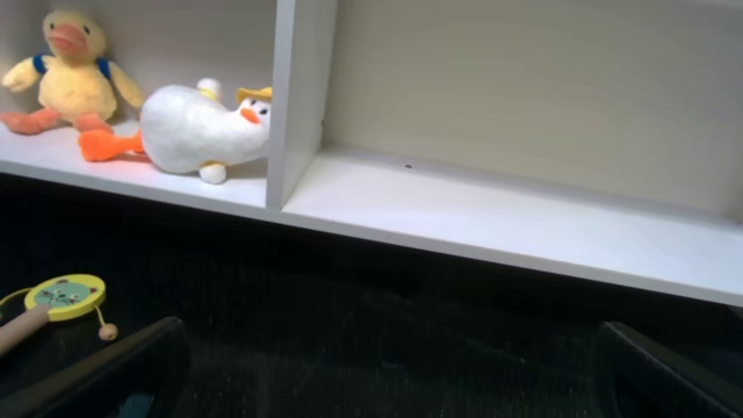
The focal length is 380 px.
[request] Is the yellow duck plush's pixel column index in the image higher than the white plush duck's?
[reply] no
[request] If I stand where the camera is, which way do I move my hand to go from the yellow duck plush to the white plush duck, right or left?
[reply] right
